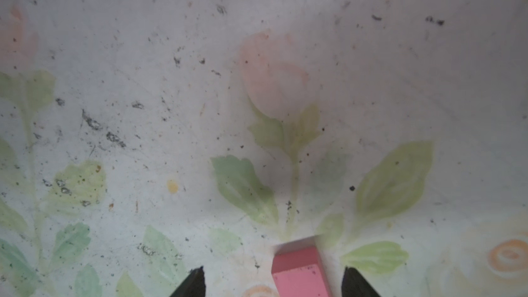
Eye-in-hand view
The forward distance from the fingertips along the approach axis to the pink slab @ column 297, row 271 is 2.0 centimetres.
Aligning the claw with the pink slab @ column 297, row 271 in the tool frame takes 1.5 centimetres to the right and 2.2 centimetres down.
